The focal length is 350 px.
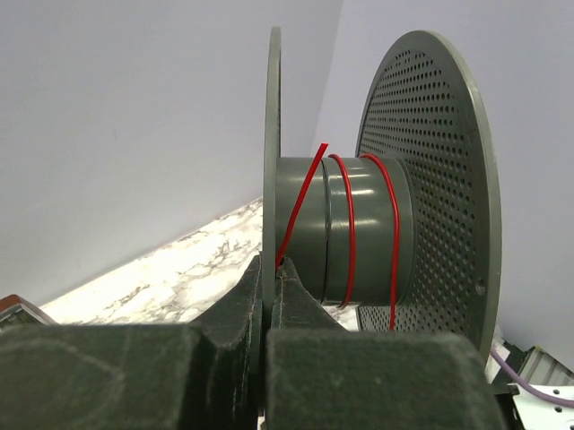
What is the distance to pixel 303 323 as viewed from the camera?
0.08 meters

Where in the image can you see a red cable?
(352,235)

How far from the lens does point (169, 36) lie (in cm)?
56.4

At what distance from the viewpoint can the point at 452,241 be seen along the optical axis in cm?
12.4

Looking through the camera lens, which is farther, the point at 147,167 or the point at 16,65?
the point at 147,167

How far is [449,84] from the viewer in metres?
0.13

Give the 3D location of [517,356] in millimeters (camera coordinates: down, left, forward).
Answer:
(312, -516, 787)

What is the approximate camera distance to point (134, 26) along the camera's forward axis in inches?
20.47

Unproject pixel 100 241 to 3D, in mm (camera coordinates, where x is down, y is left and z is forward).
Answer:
(46, 392, 725)

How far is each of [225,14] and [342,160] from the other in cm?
56.3

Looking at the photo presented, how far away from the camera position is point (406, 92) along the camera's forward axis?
6.70 inches

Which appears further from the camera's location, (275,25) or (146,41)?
(275,25)

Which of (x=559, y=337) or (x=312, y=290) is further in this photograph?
(x=559, y=337)

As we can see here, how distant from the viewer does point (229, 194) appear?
3.021ft

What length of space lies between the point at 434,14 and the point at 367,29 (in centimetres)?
15.6

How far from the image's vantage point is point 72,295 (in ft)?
2.40

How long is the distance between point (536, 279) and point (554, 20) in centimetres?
48.5
